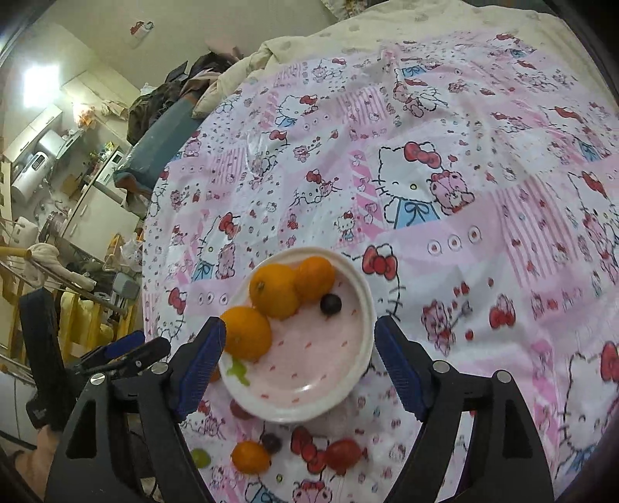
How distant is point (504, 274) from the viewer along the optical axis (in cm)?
16.0

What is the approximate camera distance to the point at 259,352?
252 mm

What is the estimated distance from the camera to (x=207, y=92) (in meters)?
0.673

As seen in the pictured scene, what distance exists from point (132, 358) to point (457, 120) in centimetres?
46.3

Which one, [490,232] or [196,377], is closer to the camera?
[196,377]

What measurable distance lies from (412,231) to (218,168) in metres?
0.439

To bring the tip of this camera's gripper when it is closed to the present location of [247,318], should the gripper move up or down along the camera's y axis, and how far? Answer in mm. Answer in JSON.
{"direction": "down", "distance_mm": 29}

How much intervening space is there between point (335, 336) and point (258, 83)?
74.8 centimetres

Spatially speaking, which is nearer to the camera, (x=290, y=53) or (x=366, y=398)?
(x=366, y=398)

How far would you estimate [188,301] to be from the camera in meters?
0.359

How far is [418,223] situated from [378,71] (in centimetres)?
34.8

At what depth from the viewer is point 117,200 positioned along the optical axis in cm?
202.5

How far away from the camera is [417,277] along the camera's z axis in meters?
0.204

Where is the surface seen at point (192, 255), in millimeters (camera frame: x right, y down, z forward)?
(-198, -4, 407)

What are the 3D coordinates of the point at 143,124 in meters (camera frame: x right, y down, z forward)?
(-0.622, -0.531, 0.686)

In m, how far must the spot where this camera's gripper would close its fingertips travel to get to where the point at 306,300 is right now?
0.148

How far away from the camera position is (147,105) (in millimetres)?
644

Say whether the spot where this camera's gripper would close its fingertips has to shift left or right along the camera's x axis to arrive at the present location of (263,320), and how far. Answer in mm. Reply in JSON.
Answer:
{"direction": "left", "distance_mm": 42}

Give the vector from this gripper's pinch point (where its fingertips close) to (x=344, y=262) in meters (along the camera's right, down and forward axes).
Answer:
(0.045, -0.032, 0.117)

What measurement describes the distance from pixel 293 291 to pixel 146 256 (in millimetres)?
417

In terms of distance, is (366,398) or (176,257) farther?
(176,257)

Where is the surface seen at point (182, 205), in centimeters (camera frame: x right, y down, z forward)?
(-27.0, -12.1, 49.5)

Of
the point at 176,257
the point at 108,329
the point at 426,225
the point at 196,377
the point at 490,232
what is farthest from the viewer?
the point at 108,329

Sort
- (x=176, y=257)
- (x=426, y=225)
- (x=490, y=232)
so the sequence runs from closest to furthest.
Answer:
1. (x=490, y=232)
2. (x=426, y=225)
3. (x=176, y=257)

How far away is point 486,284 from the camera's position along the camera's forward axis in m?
0.169

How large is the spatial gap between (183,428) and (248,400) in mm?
149

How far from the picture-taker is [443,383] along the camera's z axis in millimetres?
61
